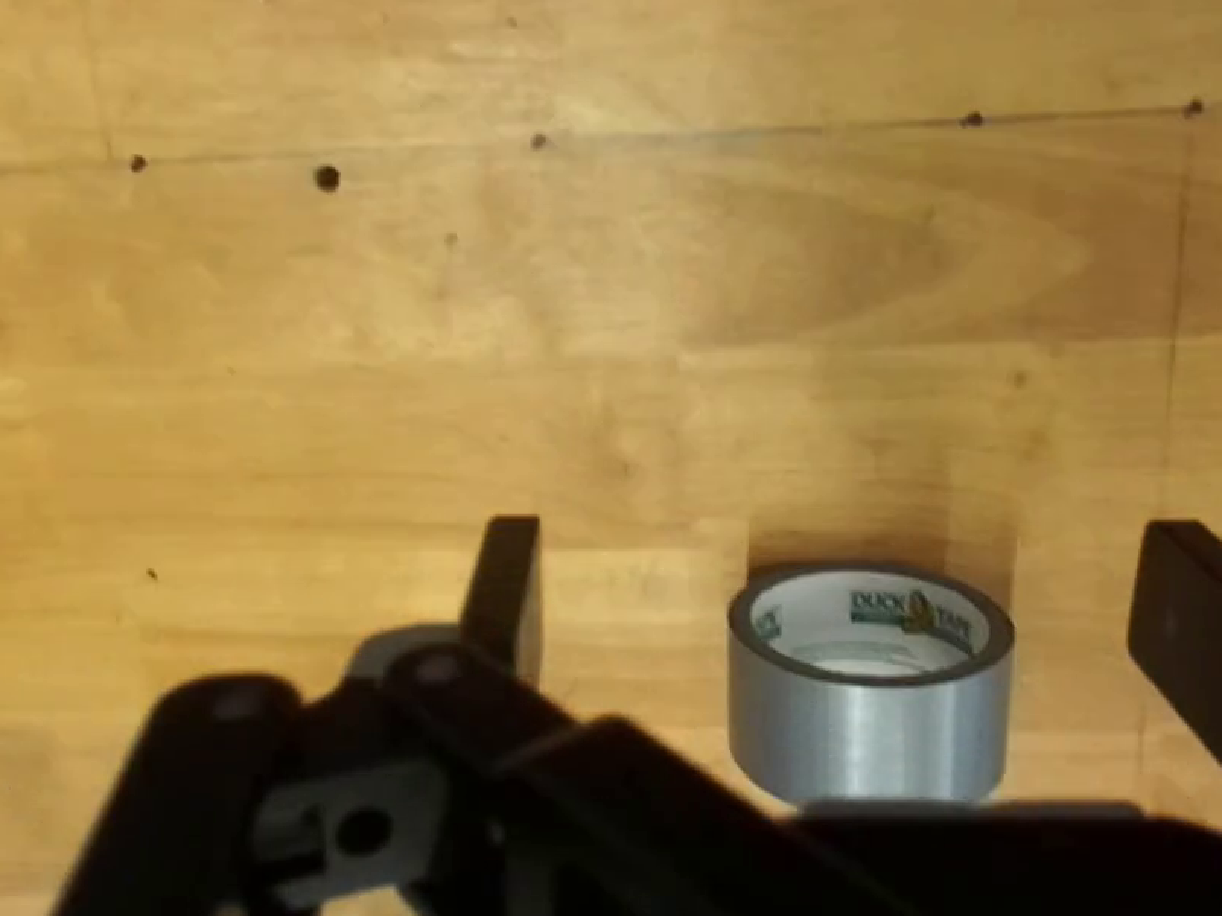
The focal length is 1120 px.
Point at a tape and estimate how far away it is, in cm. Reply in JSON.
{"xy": [866, 642], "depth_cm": 39.3}
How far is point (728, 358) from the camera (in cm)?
39.8
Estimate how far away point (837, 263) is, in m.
0.38
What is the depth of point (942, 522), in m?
0.41
